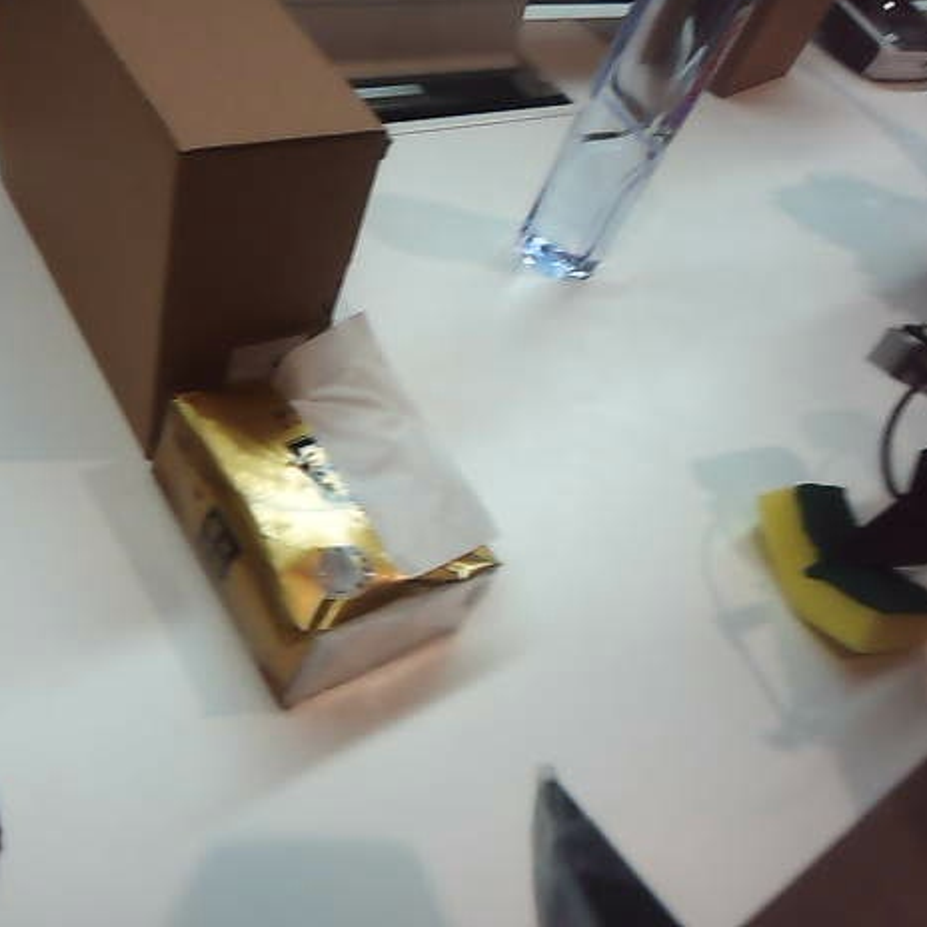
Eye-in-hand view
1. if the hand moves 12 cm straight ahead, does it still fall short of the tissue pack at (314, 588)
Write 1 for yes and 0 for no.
1
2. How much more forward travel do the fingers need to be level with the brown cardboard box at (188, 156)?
0.266 m.
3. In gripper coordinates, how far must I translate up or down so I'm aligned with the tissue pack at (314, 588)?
0.140 m down.
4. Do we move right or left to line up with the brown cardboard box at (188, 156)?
Left.
